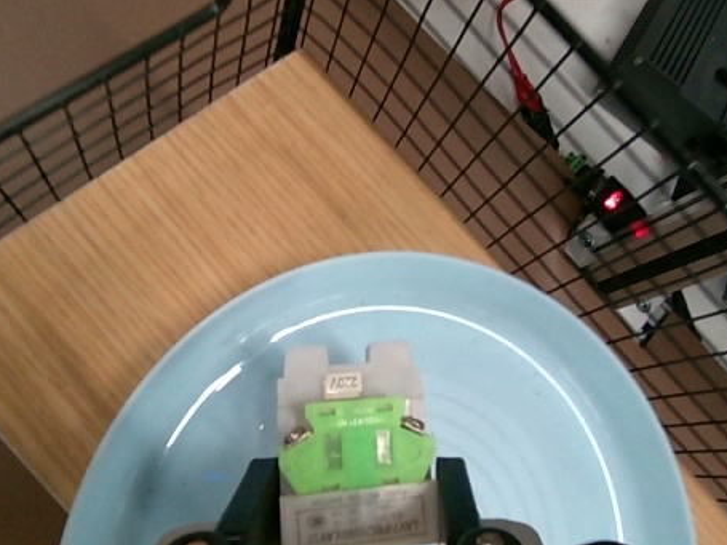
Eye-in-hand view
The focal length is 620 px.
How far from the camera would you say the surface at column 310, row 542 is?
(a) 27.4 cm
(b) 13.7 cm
b
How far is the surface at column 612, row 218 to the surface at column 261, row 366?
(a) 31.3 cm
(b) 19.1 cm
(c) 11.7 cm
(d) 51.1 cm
a
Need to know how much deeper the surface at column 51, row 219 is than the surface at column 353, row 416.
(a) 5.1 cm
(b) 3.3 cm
a
